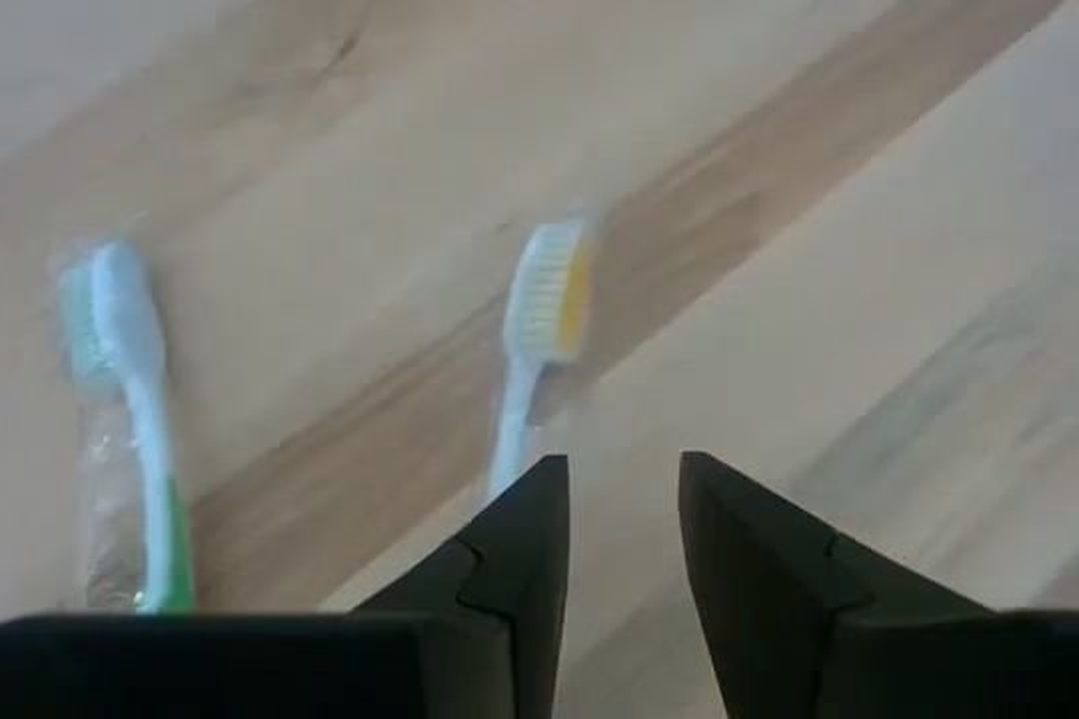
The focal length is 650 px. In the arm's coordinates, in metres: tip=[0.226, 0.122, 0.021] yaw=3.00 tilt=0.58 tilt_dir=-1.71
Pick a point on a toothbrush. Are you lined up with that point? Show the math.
Toothbrush: pixel (112, 328)
Spot straight below the gripper: (618, 487)
Error right in the picture ≈ -0.115 m
Error up in the picture ≈ 0.034 m
Picture right, in the arm's axes = (cos(yaw), sin(yaw)) = (cos(3.00), sin(3.00)) = (-0.990, 0.141)
Picture up, in the arm's axes = (-sin(yaw), cos(yaw)) = (-0.141, -0.990)
Move = error right × picture right + error up × picture up = -0.115 × (-0.990, 0.141) + 0.034 × (-0.141, -0.990) = (0.109, -0.050) m
Goal = tip + move = (0.226, 0.122) + (0.109, -0.050) = (0.335, 0.072) m
Length of the move = √(0.109² + (-0.050)²) = 0.120 m
Lined up (within 0.02 m)? 0.120 ≥ 0.02, so no
